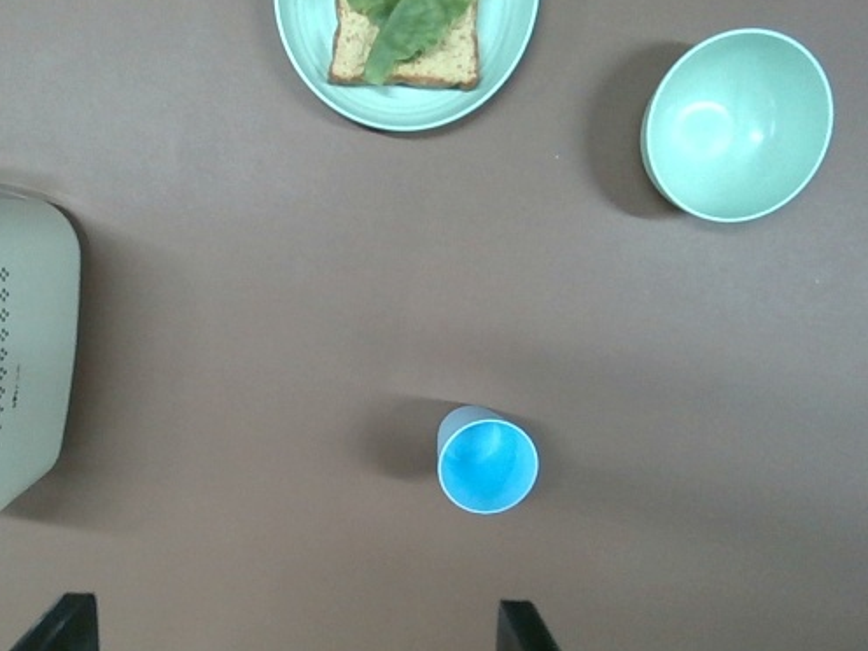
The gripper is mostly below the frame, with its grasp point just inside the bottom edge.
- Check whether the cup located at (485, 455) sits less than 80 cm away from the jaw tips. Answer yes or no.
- yes
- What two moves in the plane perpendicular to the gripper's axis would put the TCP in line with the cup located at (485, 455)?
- right by 13.5 cm, then down by 4.1 cm
